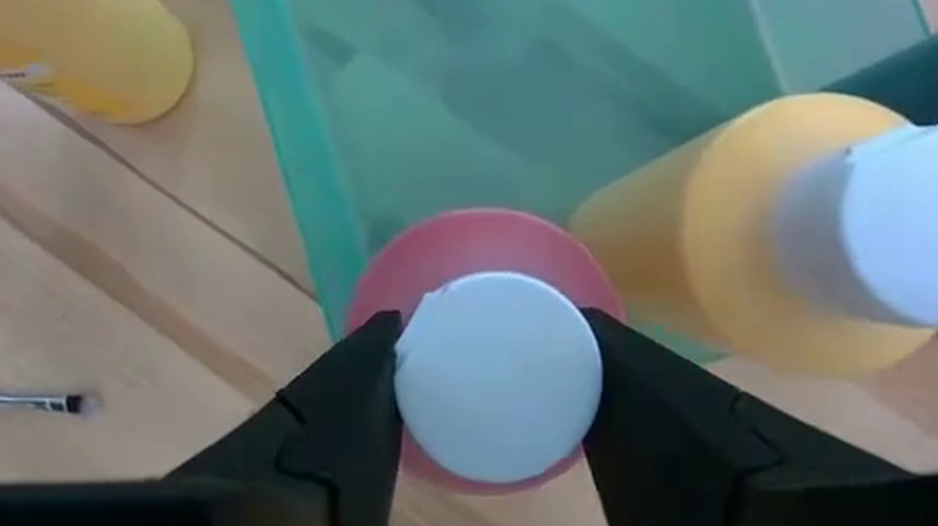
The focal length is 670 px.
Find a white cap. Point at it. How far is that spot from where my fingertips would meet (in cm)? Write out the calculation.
Where the fingertips would meet: at (502, 347), depth ≈ 10.9 cm
White cap: at (910, 225), depth ≈ 8.5 cm
Ahead = object depth - fingertip depth = 8.5 - 10.9 = -2.4 cm
Right of the fingertips ≈ 5.0 cm
Down from the fingertips ≈ -1.9 cm
Total distance = √(ahead² + right² + down²) = √((-2.4)² + 5.0² + (-1.9)²) = 5.9 cm
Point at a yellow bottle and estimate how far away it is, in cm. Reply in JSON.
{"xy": [838, 227], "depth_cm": 8.8}
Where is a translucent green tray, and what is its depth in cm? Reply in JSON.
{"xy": [512, 19], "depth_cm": 25.6}
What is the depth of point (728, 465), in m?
0.062
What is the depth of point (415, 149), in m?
0.255
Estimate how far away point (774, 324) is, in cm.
11.0
